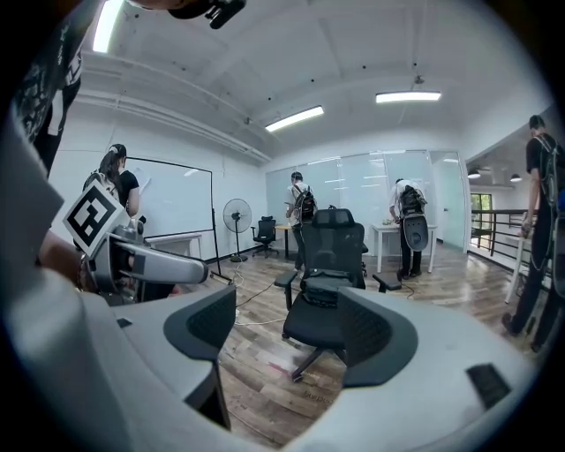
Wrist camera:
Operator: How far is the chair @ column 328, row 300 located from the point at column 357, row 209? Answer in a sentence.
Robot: They're about 278 cm apart.
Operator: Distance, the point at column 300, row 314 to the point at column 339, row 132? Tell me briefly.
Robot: Around 396 cm, point to point.
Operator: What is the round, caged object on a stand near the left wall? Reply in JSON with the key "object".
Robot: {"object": "fan"}
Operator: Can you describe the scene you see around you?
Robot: I'm in a bright, white-walled room with a wood-look floor, seen through a fisheye lens. Several people stand around the room, some wearing backpacks, near tables and a whiteboard. An empty black office chair is in the middle, and part of a gripper fills the foreground.
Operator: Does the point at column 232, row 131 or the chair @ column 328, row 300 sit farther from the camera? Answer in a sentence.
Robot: The point at column 232, row 131 is deeper.
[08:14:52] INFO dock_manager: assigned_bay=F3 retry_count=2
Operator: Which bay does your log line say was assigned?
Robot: Bay F3
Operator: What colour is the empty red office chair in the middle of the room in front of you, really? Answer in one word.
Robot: Black
